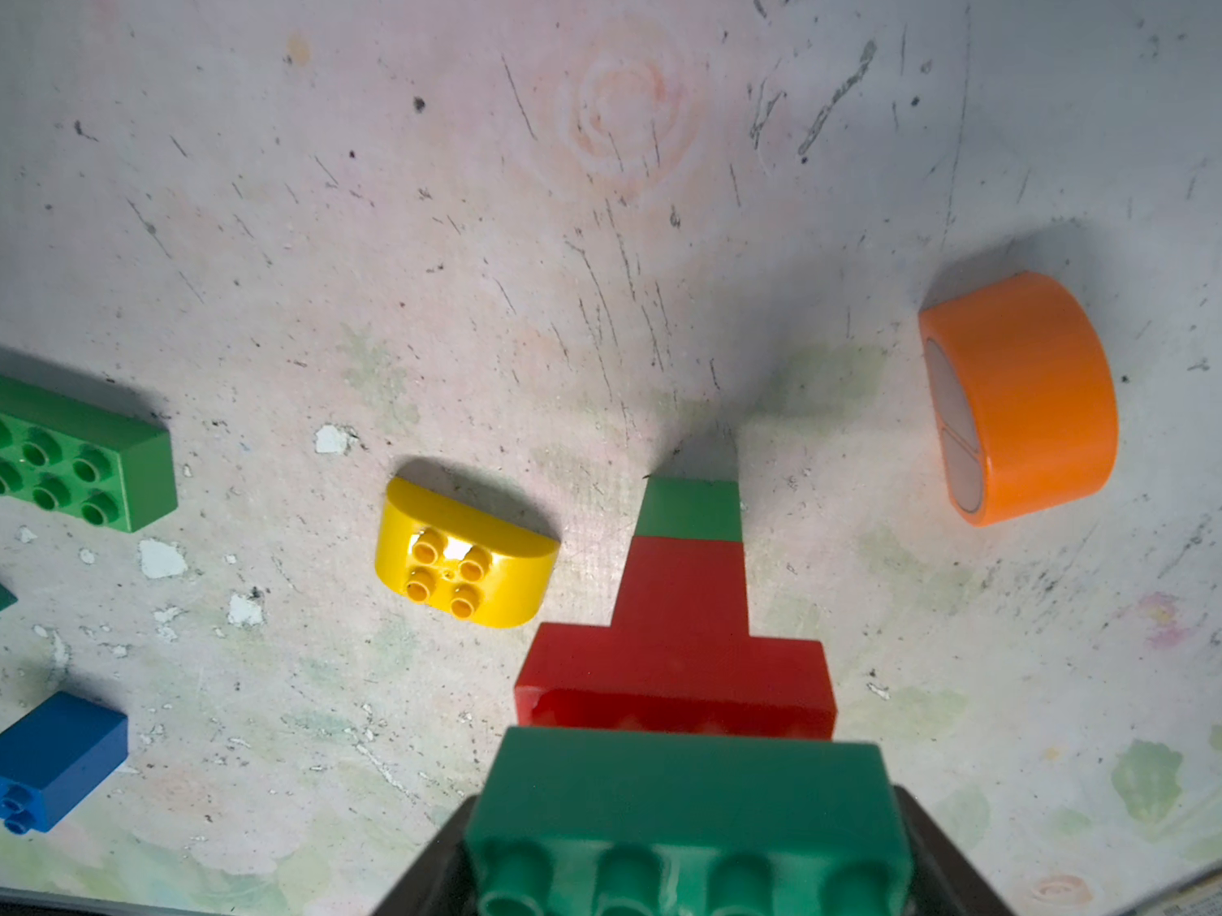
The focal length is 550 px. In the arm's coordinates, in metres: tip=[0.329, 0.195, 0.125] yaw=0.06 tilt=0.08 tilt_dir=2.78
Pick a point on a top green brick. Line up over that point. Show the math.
Top green brick: at (686, 798)
Where the gripper would land: (674, 813)
Error right in the image: about 0.002 m
Error up in the image: about 0.018 m
Image right, in the arm's axes = (cos(yaw), sin(yaw)) = (cos(0.06), sin(0.06)) = (0.998, 0.060)
Image up, in the arm's axes = (-sin(yaw), cos(yaw)) = (-0.060, 0.998)
Move = error right * image right + error up * image up = 0.002 * (0.998, 0.060) + 0.018 * (-0.060, 0.998) = (0.001, 0.018) m
New position = tip + move = (0.329, 0.195) + (0.001, 0.018) = (0.330, 0.213) m
Distance to move = sqrt(0.001^2 + 0.018^2) = 0.018 m
Lined up already (within 0.02 m)? 0.018 < 0.02, so yes
